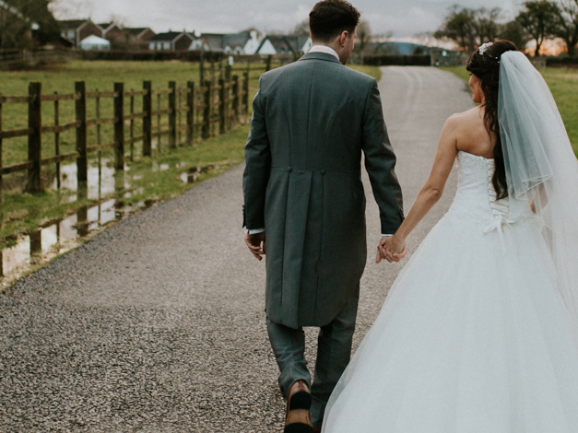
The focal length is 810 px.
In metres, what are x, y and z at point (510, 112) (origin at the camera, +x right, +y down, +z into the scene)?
(1.04, -0.49, 3.76)

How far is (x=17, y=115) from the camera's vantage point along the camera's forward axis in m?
23.2

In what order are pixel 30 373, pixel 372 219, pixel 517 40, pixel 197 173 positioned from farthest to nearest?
1. pixel 517 40
2. pixel 197 173
3. pixel 372 219
4. pixel 30 373

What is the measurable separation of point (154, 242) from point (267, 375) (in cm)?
377

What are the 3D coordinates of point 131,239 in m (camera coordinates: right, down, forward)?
(-1.59, 0.23, 8.32)

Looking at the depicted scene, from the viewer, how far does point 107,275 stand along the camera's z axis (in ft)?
22.7

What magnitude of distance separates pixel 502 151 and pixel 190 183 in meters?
9.00

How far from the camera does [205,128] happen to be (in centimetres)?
2004

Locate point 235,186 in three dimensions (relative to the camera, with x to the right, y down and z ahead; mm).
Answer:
(-785, -453, 12085)

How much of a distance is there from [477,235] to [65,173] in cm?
1080

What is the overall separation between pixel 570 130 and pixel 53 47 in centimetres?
4534

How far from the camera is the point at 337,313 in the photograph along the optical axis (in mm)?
3892

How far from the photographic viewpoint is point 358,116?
3.76 meters

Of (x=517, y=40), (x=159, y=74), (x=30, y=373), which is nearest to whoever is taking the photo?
(x=30, y=373)

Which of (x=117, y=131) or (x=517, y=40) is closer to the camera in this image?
(x=117, y=131)

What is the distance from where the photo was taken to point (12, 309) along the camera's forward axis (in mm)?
5943

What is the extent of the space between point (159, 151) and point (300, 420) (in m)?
13.7

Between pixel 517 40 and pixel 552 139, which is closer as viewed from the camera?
pixel 552 139

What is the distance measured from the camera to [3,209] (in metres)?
9.98

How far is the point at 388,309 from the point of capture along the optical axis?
12.5ft

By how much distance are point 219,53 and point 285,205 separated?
199 feet

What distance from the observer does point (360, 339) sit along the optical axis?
5383 mm

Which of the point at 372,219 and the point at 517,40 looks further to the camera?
the point at 517,40
